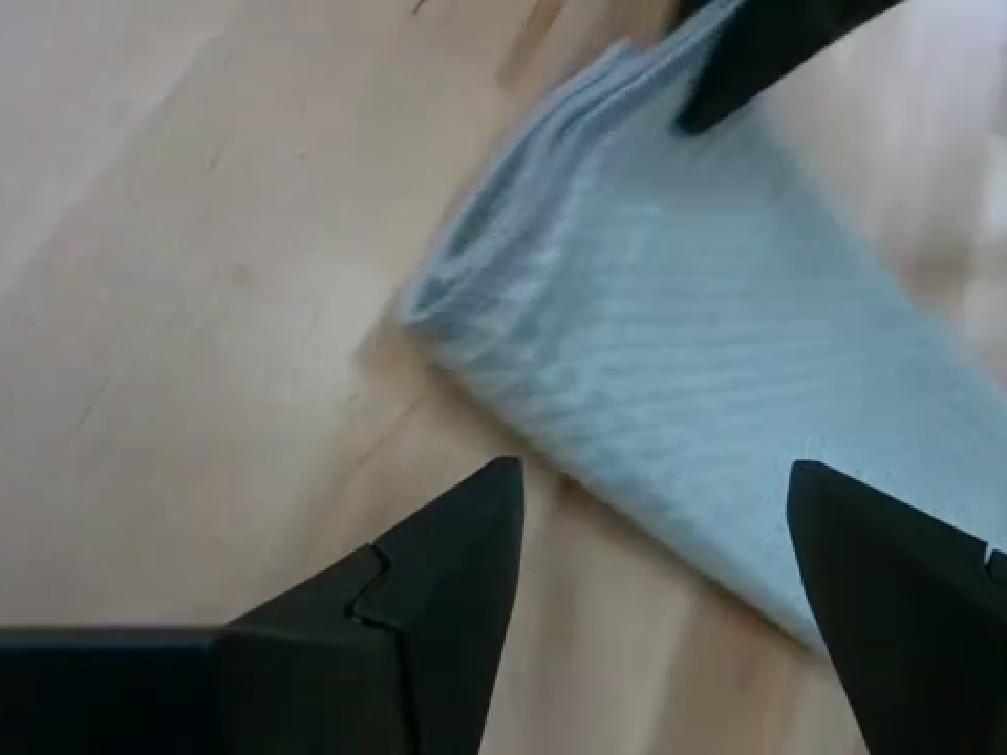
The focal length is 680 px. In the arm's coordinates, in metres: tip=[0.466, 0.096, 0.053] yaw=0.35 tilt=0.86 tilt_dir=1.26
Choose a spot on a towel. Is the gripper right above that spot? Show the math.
Towel: pixel (720, 378)
Spot straight below the gripper: (546, 520)
Gap right in the image ~ 0.033 m
Gap up in the image ~ 0.031 m
Image right, in the arm's axes = (cos(yaw), sin(yaw)) = (cos(0.35), sin(0.35)) = (0.939, 0.343)
Image up, in the arm's axes = (-sin(yaw), cos(yaw)) = (-0.343, 0.939)
Move = gap right * image right + gap up * image up = 0.033 * (0.939, 0.343) + 0.031 * (-0.343, 0.939) = (0.020, 0.040) m
Goal = tip + move = (0.466, 0.096) + (0.020, 0.040) = (0.486, 0.136) m
Length of the move = sqrt(0.020**2 + 0.040**2) = 0.045 m
Lined up (within 0.02 m)? 0.045 >= 0.02, so no
